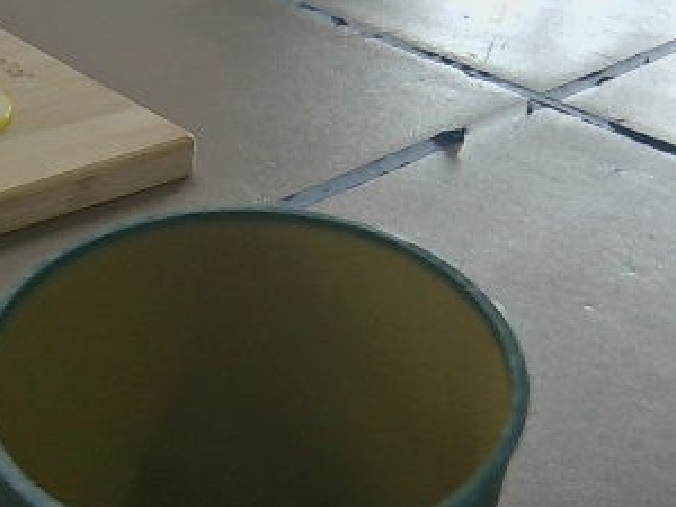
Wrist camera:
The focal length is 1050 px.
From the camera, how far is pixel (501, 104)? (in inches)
About 21.3 in.
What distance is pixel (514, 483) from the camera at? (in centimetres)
About 29.2 cm.
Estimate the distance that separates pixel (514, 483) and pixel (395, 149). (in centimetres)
About 21.4 cm.
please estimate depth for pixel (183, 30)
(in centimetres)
About 57.2 cm.
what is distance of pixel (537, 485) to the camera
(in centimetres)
About 29.3 cm.
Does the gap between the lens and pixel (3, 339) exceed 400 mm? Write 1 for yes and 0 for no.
0
